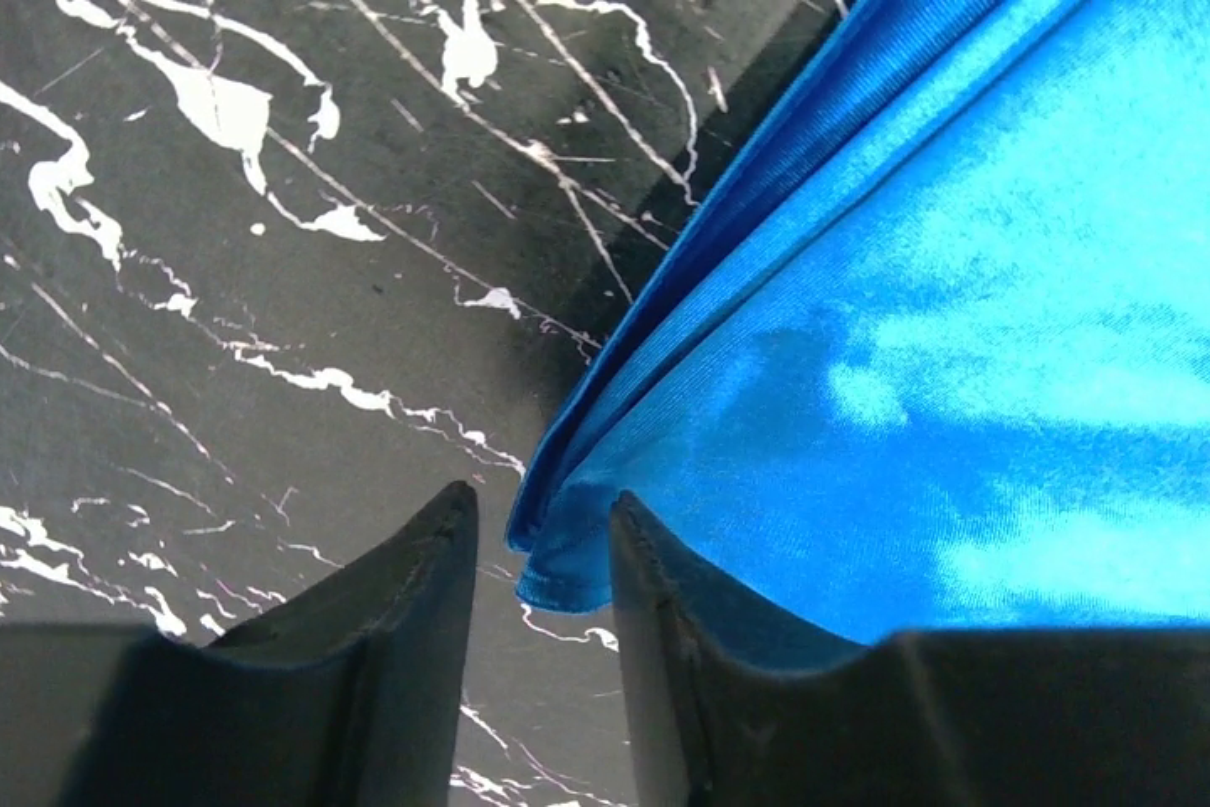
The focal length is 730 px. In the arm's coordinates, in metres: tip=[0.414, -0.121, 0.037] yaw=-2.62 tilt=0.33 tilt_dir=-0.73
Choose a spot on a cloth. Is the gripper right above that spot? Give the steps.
Cloth: pixel (923, 395)
Going straight down, the gripper lands at: (539, 496)
Error right in the image: about 0.075 m
Error up in the image: about 0.022 m
Image right, in the arm's axes = (cos(yaw), sin(yaw)) = (cos(-2.62), sin(-2.62)) = (-0.867, -0.498)
Image up, in the arm's axes = (-sin(yaw), cos(yaw)) = (0.498, -0.867)
Move = error right * image right + error up * image up = 0.075 * (-0.867, -0.498) + 0.022 * (0.498, -0.867) = (-0.054, -0.056) m
Goal = tip + move = (0.414, -0.121) + (-0.054, -0.056) = (0.360, -0.177) m
Length of the move = sqrt((-0.054)^2 + (-0.056)^2) = 0.078 m
Lined up (within 0.02 m)? 0.078 >= 0.02, so no
